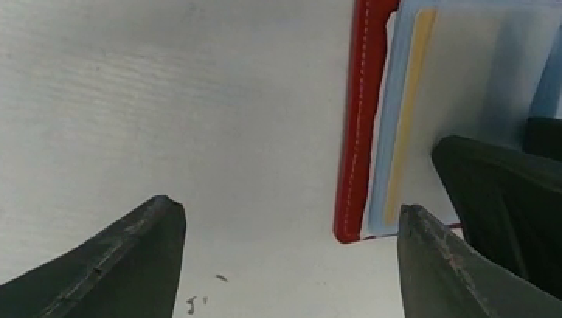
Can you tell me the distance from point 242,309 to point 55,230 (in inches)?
3.22

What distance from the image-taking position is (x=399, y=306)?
29.8 centimetres

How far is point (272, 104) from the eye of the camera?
237 millimetres

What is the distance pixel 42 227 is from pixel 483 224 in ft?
0.502

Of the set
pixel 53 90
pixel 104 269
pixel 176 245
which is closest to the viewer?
pixel 104 269

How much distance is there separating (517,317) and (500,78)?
19.0 cm

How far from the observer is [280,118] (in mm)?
240

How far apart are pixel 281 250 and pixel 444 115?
0.271ft

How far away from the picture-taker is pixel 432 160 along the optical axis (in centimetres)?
25.7

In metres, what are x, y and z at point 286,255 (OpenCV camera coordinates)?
(0.002, 0.038, 0.268)

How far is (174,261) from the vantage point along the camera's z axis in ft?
0.476

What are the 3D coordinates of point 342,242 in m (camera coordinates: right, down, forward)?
(0.025, 0.034, 0.272)

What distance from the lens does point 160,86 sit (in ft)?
0.730

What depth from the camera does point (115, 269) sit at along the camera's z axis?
10.3 centimetres

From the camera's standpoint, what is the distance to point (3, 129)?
0.216 m

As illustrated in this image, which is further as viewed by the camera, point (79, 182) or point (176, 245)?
point (79, 182)

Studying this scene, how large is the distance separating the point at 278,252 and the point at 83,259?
0.538ft

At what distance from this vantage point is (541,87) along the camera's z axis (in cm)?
26.4

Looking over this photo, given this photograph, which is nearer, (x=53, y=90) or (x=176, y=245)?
(x=176, y=245)

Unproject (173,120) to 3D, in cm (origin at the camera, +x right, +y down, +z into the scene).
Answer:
(-3.6, -1.3, 22.9)

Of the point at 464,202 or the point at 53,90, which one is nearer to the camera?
the point at 53,90

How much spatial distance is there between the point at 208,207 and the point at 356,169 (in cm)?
5.7

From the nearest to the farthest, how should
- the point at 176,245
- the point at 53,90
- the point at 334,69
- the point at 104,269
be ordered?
the point at 104,269
the point at 176,245
the point at 53,90
the point at 334,69
